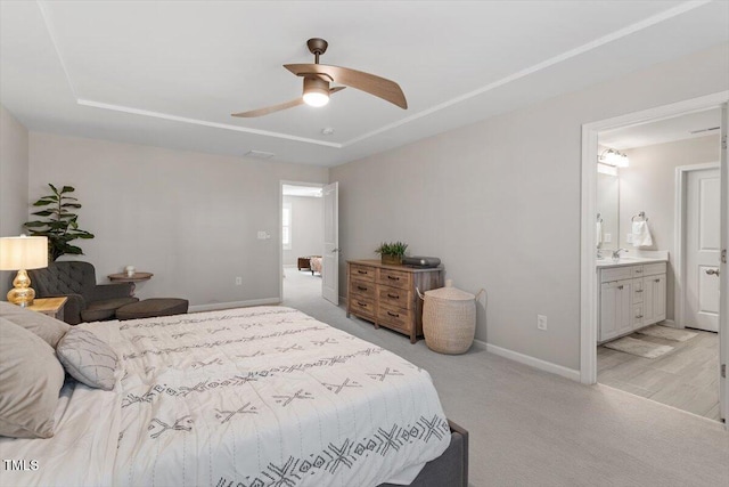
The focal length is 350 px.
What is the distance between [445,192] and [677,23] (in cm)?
239

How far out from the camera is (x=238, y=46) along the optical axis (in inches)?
94.7

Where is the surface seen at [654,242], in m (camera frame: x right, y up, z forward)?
(3.81, 0.01, 4.64)

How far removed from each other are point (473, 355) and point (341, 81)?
2.83 metres

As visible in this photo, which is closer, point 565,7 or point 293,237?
point 565,7

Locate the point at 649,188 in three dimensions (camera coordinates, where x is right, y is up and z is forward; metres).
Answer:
(3.78, 0.72, 4.69)

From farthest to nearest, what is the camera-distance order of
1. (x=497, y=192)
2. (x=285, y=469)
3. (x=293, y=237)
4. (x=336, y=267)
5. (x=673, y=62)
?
(x=293, y=237) → (x=336, y=267) → (x=497, y=192) → (x=673, y=62) → (x=285, y=469)

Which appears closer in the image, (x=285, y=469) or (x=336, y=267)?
(x=285, y=469)

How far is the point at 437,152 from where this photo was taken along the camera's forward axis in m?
4.27

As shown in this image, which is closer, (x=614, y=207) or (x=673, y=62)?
(x=673, y=62)

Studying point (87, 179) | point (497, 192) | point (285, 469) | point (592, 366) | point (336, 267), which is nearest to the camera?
point (285, 469)

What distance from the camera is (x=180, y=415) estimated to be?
1.20 metres

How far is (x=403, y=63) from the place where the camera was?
8.68ft

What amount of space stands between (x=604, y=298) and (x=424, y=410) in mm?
3228

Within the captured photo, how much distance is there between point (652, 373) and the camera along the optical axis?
10.1ft

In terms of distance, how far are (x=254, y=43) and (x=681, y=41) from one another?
273 cm

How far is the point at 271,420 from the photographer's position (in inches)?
46.3

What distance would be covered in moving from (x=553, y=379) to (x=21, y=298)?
170 inches

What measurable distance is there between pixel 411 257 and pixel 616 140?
3001 mm

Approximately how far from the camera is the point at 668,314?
455cm

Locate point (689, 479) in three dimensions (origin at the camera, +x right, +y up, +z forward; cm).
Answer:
(162, -117, 176)

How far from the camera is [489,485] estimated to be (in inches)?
68.5

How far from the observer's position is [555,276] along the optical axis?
312 centimetres
